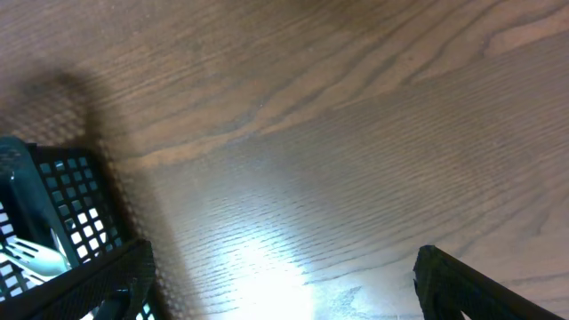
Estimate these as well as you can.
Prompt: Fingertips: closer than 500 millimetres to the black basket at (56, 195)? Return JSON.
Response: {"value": true}

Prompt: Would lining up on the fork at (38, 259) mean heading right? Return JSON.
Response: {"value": false}

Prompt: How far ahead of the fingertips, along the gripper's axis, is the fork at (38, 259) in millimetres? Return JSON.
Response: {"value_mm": 144}

